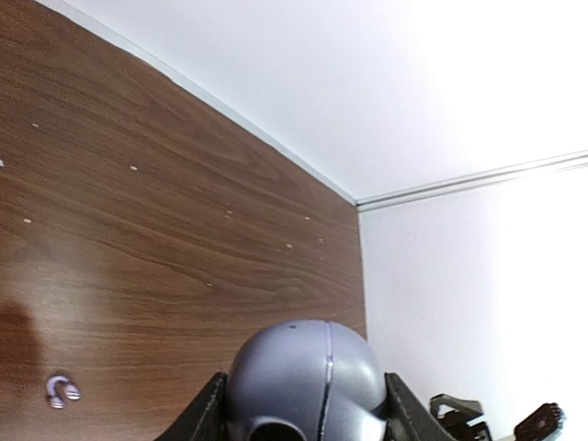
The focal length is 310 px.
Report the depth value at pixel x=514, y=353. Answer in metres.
Around 0.570 m.

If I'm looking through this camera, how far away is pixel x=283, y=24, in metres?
Roughly 0.302 m.

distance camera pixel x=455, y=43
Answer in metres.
0.324 m or so.

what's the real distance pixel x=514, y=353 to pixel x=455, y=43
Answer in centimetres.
Close to 65.9 cm.

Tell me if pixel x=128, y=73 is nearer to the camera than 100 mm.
no

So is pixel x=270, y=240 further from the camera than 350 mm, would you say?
yes

